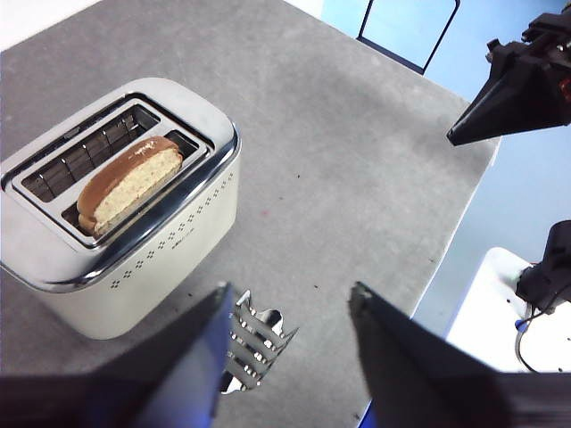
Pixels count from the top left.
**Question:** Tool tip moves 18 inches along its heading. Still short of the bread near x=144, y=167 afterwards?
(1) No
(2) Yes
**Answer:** 1

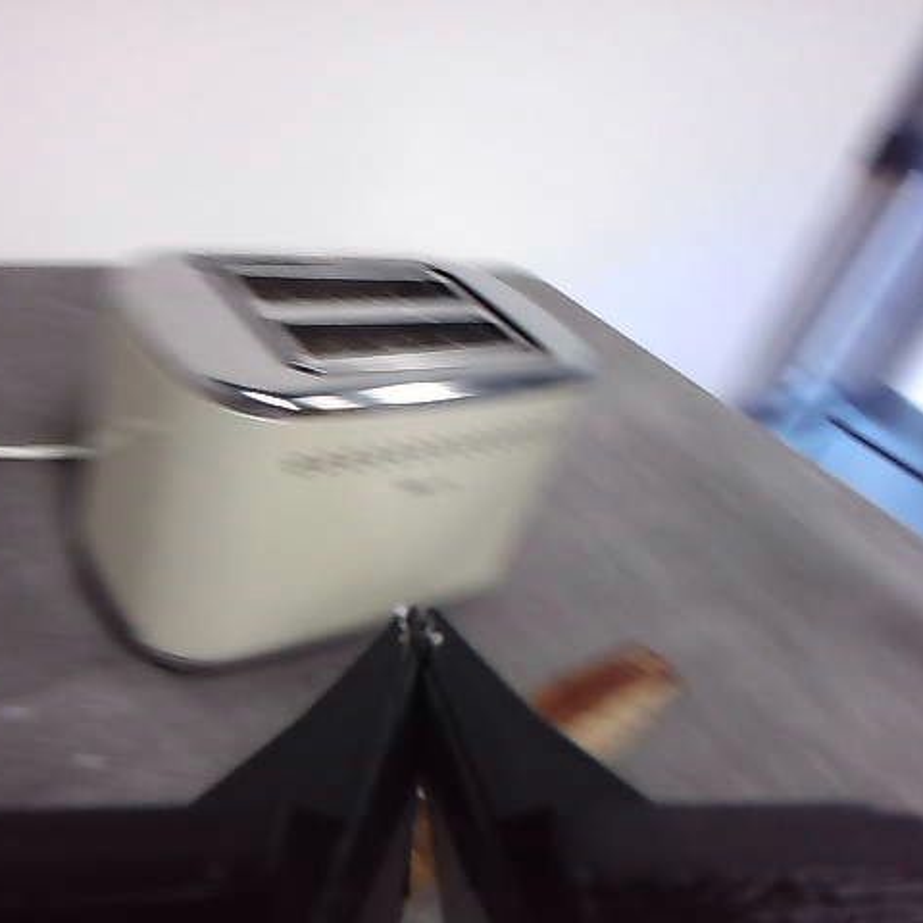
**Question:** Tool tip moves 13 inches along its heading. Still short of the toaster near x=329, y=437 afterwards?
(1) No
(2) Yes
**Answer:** 1

